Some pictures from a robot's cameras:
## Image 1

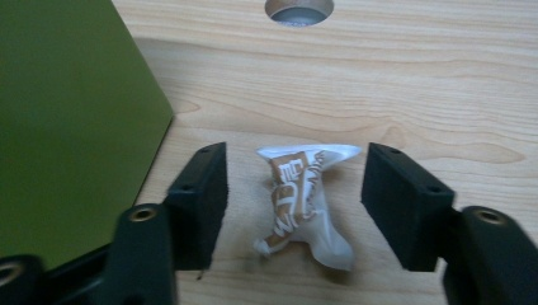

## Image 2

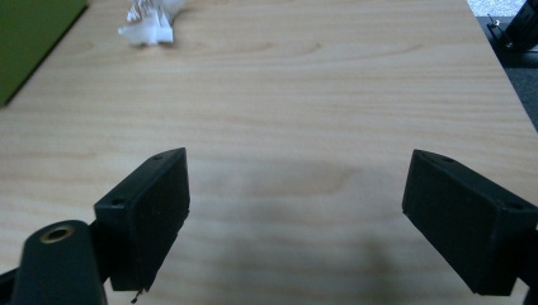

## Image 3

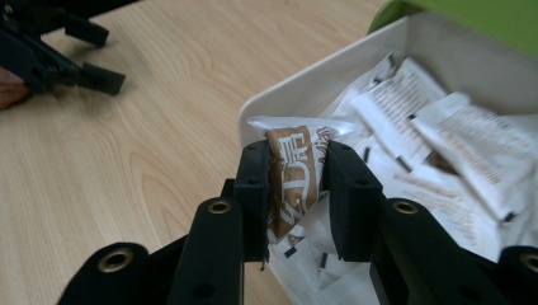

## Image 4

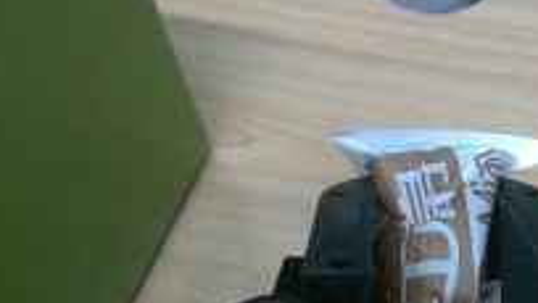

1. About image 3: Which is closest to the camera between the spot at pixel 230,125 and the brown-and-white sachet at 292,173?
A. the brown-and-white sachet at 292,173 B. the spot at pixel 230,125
A.
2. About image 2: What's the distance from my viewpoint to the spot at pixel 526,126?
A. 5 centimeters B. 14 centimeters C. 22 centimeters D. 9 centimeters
B.
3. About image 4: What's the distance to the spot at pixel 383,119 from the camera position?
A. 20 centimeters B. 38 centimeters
A.
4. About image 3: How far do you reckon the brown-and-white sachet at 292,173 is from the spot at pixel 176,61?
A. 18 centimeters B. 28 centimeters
B.
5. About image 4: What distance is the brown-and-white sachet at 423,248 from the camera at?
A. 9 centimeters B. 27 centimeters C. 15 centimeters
A.
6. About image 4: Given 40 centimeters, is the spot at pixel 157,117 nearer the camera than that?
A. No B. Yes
B.
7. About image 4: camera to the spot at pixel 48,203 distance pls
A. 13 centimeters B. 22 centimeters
A.
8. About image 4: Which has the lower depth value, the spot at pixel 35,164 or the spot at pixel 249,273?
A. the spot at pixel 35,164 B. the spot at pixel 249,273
A.
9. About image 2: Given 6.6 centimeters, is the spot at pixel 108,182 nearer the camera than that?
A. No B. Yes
A.
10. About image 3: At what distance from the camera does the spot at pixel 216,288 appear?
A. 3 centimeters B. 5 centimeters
B.
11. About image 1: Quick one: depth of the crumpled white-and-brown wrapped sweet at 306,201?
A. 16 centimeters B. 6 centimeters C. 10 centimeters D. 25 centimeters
C.
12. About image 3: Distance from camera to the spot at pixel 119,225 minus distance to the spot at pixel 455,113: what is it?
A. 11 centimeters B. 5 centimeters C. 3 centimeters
B.
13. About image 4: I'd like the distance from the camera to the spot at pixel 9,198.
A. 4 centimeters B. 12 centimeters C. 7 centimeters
B.
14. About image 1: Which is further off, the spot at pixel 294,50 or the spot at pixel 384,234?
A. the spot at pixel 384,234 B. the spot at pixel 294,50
B.
